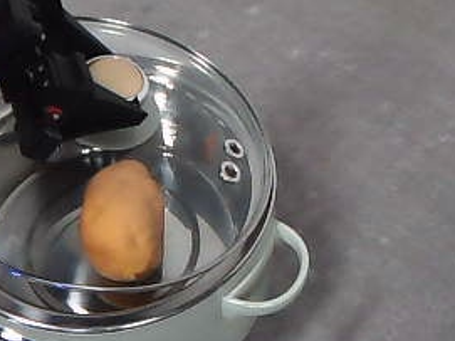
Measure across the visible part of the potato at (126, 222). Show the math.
Physical size: about 6.2 cm
Endpoints: (78, 222), (165, 222)
Size in pixels = 165 - 78 = 87 px
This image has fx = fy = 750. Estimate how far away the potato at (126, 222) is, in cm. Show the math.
Depth = focal length * physical size / size in pixels = 750 * 6.2 / 87 = 53.4 cm
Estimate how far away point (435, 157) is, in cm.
72.4
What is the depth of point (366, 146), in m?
0.728
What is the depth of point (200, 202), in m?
0.598
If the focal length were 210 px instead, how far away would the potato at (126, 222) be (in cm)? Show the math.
Depth = focal length * physical size / size in pixels = 210 * 6.2 / 87 = 15.0 cm
